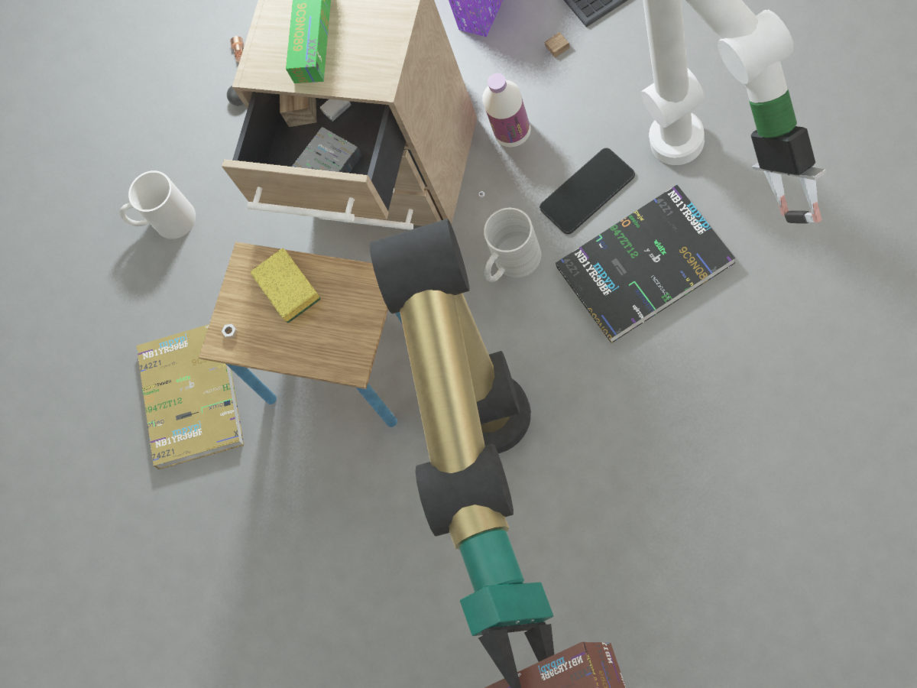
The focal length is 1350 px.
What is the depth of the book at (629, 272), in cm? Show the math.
Actual size ≈ 24.3 cm
Edges: (583, 303), (707, 223)
Apparent size = sqrt((707 - 583)^2 + (303 - 223)^2) = 148 px
Depth = focal length * actual size / apparent size = 1350 * 24.3 / 148 = 221.7 cm
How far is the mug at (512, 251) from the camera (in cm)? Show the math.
Actual size ≈ 11.6 cm
Edges: (511, 208), (513, 276)
Apparent size = sqrt((513 - 511)^2 + (276 - 208)^2) = 68 px
Depth = focal length * actual size / apparent size = 1350 * 11.6 / 68 = 230.3 cm
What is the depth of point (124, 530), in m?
2.258
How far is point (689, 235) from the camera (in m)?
2.220
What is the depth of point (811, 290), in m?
2.169
